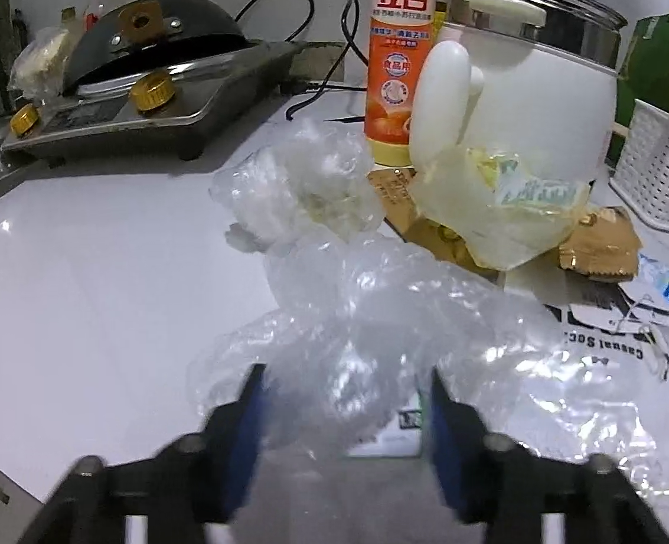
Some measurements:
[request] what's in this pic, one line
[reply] A gripper reaching into crumpled clear plastic on a cluttered white tabletop, with a white pot, an orange bottle and a knobbed cooking appliance behind.
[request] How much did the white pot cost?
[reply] Can't tell from the photo.
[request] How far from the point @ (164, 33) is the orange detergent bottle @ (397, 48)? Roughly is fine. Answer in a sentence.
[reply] The real-world distance between the orange detergent bottle @ (397, 48) and the point @ (164, 33) is approximately 0.30 m.
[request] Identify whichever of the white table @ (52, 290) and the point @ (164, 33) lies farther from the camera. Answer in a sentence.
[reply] When the white table @ (52, 290) and the point @ (164, 33) are compared by camera distance, the farther is the point @ (164, 33).
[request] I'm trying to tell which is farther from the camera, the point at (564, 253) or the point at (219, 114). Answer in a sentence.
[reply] From the camera's viewpoint, the farther of the point at (564, 253) and the point at (219, 114) is the point at (219, 114).
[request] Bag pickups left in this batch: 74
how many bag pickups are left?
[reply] 74 pickups
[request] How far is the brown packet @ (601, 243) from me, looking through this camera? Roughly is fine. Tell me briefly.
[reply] The brown packet @ (601, 243) sits 0.13 m from the camera.
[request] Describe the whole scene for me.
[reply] A two-jaw gripper is over a white surface, with crumpled clear plastic bags between and around its jaws. Behind them are a white pot with a metal rim, an orange bottle, some brown and yellowish wrappers, and a white perforated basket at the right edge. At the upper left there's a cooking appliance with gold knobs and a dark dome-shaped item on it, with black cables nearby.
